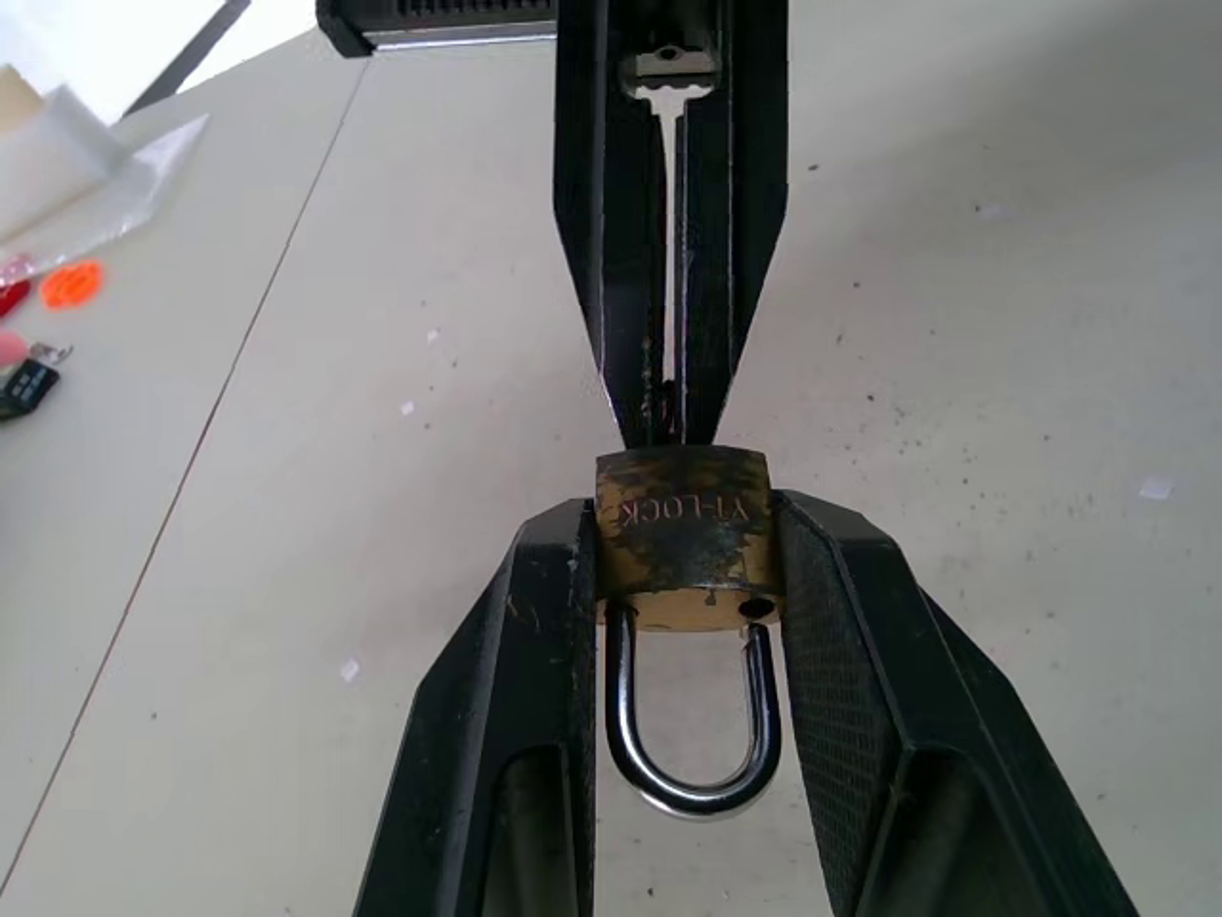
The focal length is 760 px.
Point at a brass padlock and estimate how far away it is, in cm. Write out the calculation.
Position in the image: (684, 511)
Opposite edges: (686, 445), (691, 628)
Size in the image = sqrt((691 - 686)^2 + (628 - 445)^2) = 183 px
Physical size ≈ 2.3 cm
Distance = focal length * physical size / size in the image = 760 * 2.3 / 183 = 9.6 cm
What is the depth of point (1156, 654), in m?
0.128
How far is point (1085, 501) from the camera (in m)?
0.148
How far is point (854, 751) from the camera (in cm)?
6.6
